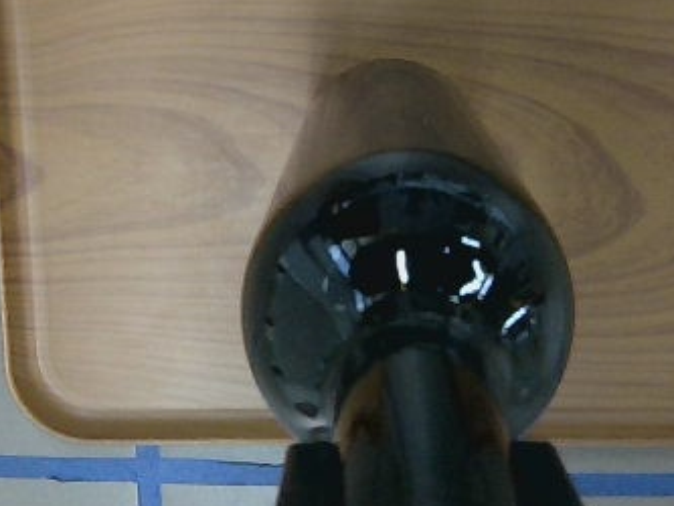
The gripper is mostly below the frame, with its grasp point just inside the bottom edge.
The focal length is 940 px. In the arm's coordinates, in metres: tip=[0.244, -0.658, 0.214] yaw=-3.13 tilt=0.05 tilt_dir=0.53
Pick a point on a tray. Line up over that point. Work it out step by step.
Tray: pixel (616, 5)
Spot straight below the gripper: (402, 241)
Error right in the picture ≈ 0.079 m
Error up in the picture ≈ 0.091 m
Picture right, in the arm's axes = (cos(yaw), sin(yaw)) = (cos(-3.13), sin(-3.13)) = (-1.000, -0.012)
Picture up, in the arm's axes = (-sin(yaw), cos(yaw)) = (0.012, -1.000)
Move = error right · picture right + error up · picture up = 0.079 · (-1.000, -0.012) + 0.091 · (0.012, -1.000) = (-0.078, -0.092) m
New position = tip + move = (0.244, -0.658) + (-0.078, -0.092) = (0.166, -0.750) m
Distance to move = √((-0.078)² + (-0.092)²) = 0.121 m
Lined up before the move (within 0.02 m)? 0.121 ≥ 0.02, so no
